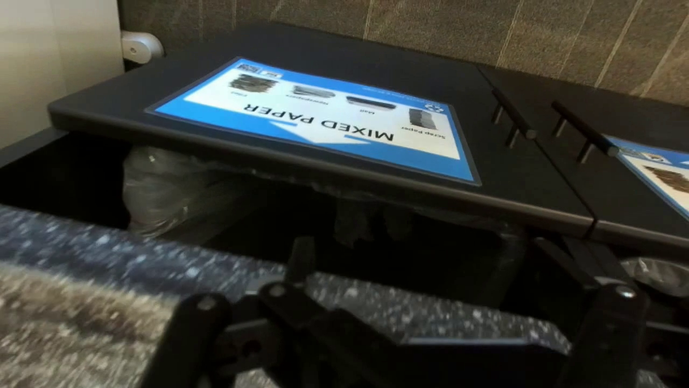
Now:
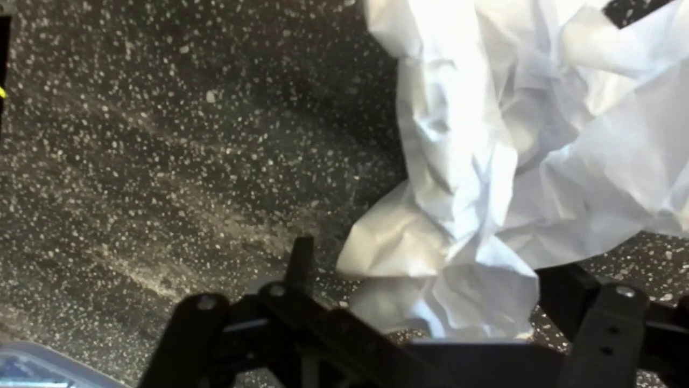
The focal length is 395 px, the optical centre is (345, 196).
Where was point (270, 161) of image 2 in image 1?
out of view
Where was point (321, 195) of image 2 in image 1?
out of view
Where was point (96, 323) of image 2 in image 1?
out of view
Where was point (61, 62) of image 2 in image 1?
out of view
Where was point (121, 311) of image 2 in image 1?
out of view
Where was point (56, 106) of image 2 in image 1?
out of view
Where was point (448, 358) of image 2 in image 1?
on the gripper
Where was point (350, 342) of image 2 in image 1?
on the gripper
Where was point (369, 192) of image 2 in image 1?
out of view
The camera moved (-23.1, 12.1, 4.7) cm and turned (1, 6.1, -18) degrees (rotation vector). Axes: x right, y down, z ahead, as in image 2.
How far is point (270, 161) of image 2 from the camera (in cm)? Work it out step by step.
Match in image 1: out of view, so can't triangulate
Depth by eye ≈ 17.1 cm
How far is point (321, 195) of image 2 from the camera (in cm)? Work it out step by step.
Match in image 1: out of view, so can't triangulate
Depth by eye ≈ 17.4 cm
